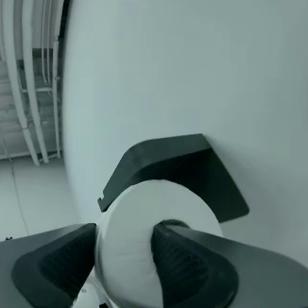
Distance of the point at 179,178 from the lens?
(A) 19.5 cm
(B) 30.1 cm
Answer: (A) 19.5 cm
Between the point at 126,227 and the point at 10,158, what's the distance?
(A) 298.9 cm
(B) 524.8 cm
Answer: (A) 298.9 cm
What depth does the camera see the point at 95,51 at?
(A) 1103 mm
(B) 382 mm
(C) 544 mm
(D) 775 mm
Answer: (B) 382 mm
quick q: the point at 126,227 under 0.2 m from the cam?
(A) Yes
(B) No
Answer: (A) Yes
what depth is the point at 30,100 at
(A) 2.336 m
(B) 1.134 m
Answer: (B) 1.134 m
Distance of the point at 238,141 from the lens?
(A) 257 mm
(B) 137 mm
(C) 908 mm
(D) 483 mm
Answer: (B) 137 mm
